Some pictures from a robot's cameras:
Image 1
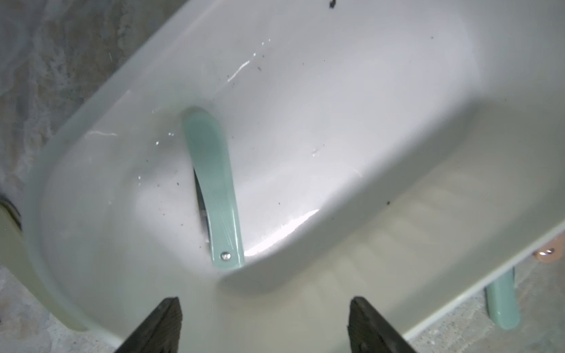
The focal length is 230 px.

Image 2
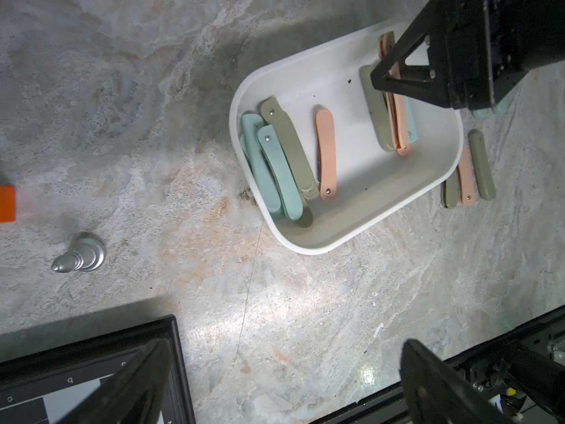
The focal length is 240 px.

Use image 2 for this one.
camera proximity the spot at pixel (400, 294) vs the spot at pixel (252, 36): the spot at pixel (252, 36)
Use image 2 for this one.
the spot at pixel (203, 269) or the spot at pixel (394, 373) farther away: the spot at pixel (394, 373)
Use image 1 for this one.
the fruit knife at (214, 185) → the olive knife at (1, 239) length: 142 millimeters
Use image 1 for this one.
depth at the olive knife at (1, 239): 126 millimeters
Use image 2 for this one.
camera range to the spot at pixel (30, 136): 208 millimeters
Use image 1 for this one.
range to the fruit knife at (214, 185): 125 millimeters
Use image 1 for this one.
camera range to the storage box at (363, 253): 174 millimeters
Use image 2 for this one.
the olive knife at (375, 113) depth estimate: 295 millimeters
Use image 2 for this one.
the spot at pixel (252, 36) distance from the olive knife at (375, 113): 164 millimeters
